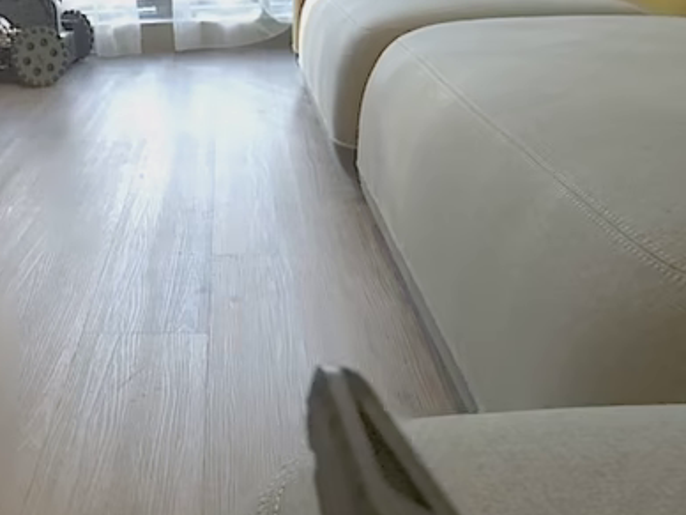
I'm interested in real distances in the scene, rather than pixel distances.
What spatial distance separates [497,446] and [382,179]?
0.972 metres

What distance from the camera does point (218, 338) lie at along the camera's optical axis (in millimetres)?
1182

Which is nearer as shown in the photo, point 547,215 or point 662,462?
point 662,462

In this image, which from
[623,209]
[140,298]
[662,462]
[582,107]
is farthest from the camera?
[140,298]

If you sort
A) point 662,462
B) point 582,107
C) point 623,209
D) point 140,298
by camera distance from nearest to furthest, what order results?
1. point 662,462
2. point 623,209
3. point 582,107
4. point 140,298

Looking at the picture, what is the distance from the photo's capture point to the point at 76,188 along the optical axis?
5.911 feet

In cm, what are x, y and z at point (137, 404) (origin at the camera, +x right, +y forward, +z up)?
(-24.1, 102.0, -17.5)

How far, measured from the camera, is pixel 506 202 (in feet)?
2.699

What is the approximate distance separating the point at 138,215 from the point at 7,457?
0.800 m

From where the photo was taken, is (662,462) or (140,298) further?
(140,298)

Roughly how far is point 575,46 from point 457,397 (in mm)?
447

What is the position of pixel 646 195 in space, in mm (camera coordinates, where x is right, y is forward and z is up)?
(205, 684, 43)

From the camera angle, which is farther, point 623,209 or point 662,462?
point 623,209

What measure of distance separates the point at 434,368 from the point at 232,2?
2.877m

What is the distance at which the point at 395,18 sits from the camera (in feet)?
5.420

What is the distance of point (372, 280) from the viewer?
1387 millimetres

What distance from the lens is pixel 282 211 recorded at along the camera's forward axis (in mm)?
1671

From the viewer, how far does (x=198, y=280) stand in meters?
1.368

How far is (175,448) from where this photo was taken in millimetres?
940

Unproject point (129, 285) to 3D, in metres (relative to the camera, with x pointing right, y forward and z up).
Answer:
(-0.327, 1.335, -0.045)

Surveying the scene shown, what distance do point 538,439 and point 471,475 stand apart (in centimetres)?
3.7

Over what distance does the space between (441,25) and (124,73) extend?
6.189 feet

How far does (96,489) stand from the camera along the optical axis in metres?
0.863
